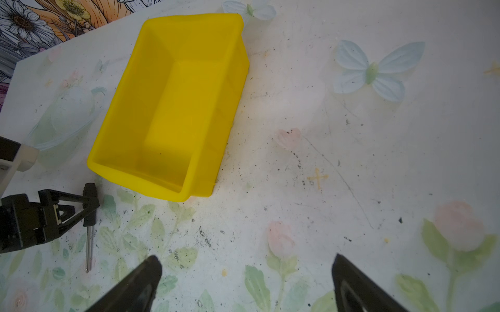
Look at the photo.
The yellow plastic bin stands 7.7 cm high.
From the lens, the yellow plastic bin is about 31.6 cm away.
